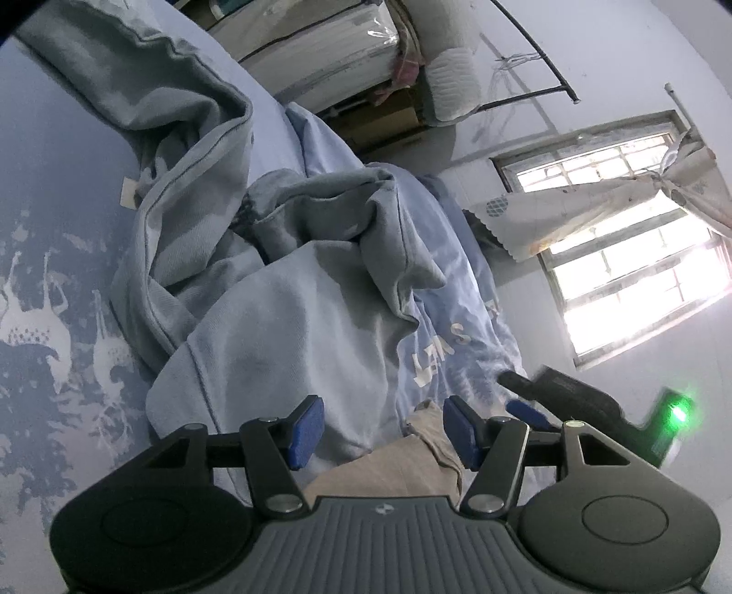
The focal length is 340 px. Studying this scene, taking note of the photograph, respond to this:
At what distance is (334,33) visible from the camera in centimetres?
59.8

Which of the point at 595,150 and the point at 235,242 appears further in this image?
the point at 595,150

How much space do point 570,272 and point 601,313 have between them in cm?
23.0

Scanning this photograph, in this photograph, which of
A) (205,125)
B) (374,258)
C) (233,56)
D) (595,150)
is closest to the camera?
(205,125)

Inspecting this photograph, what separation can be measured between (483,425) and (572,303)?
1401mm

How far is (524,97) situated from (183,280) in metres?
1.35

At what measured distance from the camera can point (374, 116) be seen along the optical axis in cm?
100.0

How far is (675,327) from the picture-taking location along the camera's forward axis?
3.521ft

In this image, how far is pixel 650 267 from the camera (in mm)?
1180

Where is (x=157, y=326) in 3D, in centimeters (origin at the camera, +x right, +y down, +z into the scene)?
(-10.4, 0.3, 13.3)

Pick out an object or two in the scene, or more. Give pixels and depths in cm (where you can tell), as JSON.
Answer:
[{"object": "crumpled grey-blue garment", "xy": [256, 256], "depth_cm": 20.9}, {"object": "bright window", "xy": [641, 274]}, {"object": "beige cloth", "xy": [412, 462], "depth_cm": 28.1}, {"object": "sheet", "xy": [55, 274]}]

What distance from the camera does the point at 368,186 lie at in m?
0.26

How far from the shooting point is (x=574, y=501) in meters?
0.05

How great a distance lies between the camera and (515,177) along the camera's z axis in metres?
1.27

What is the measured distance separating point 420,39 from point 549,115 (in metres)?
0.77

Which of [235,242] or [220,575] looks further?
[235,242]

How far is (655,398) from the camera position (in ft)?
3.58

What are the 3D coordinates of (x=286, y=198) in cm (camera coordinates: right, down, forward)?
(-6.8, -8.6, 22.3)
